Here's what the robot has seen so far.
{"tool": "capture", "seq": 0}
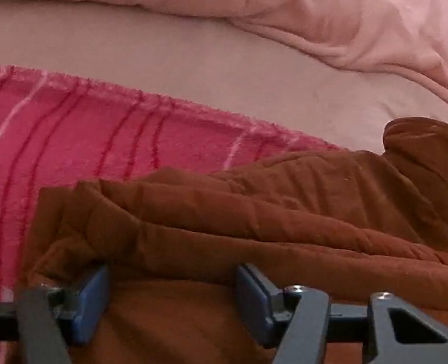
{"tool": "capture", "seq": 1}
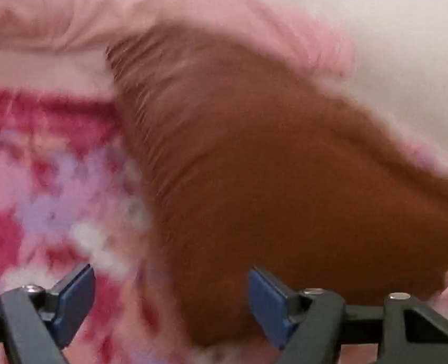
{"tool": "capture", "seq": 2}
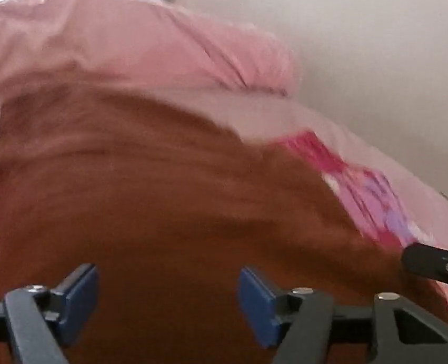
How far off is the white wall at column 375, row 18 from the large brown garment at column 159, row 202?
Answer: About 53.1 in apart.
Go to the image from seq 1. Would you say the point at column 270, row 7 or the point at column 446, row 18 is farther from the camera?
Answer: The point at column 446, row 18 is further away.
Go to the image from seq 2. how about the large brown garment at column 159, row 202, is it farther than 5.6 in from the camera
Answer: yes
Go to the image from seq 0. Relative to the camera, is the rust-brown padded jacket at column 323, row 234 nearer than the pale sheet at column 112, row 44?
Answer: yes
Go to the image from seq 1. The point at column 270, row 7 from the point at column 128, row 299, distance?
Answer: It comes to 31.1 in.
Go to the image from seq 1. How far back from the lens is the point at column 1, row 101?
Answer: It's roughly 14.9 in from the lens.
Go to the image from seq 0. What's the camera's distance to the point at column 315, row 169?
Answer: Estimated at 8.8 in.
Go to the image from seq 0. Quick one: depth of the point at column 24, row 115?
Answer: The depth is 8.8 in.
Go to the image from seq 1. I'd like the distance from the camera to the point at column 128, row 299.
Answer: Depth: 9.2 in.
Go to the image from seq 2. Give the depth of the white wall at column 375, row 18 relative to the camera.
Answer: Its depth is about 50.1 in.
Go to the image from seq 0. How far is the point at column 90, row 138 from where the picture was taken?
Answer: About 9.0 in from the camera.
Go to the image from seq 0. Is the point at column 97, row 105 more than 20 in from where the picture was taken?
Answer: no
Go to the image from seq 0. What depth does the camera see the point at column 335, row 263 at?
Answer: It's 6.1 in away.
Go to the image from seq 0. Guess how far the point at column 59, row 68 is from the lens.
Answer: Somewhere near 11.0 in.
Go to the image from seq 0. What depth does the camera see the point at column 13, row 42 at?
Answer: The point at column 13, row 42 sits about 11.3 in away.
